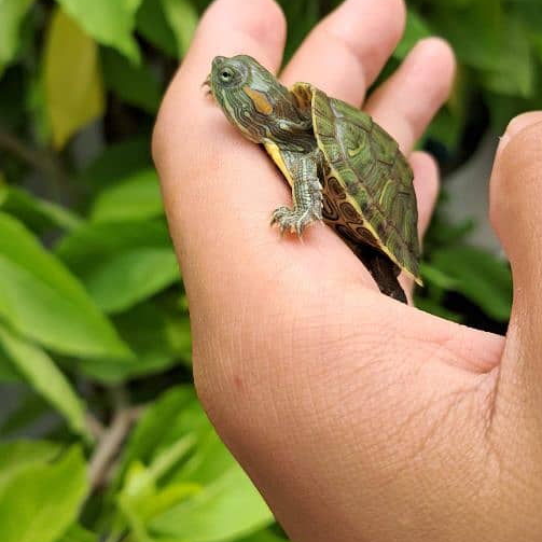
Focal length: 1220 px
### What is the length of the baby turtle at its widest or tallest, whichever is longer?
around 4.9 cm

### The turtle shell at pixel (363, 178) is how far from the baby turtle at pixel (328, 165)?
around 0.6 cm

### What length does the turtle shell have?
around 3.7 cm

